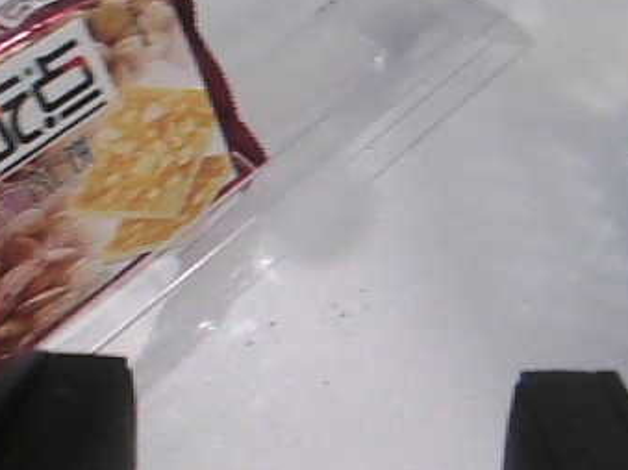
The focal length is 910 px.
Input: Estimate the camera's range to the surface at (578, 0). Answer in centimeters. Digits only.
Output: 48.4
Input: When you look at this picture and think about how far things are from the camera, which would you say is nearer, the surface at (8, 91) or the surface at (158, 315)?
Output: surface at (8, 91)
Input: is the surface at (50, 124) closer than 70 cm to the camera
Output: yes
